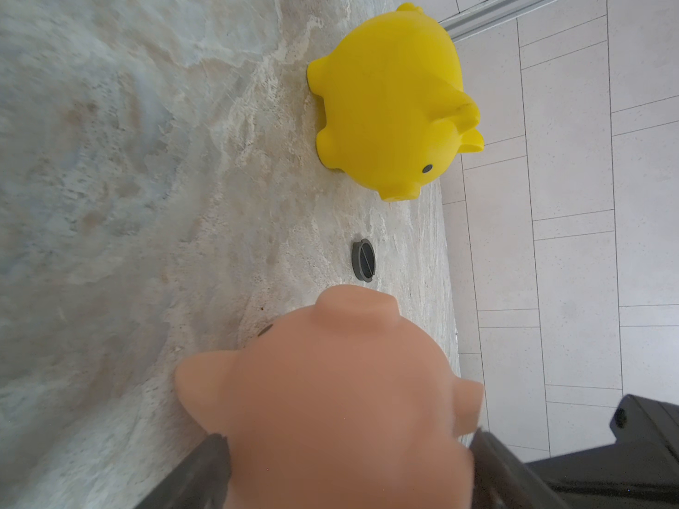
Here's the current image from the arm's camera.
1. How far is the fingertip position from the yellow piggy bank at (401, 111) in meters? Digits only.
0.179
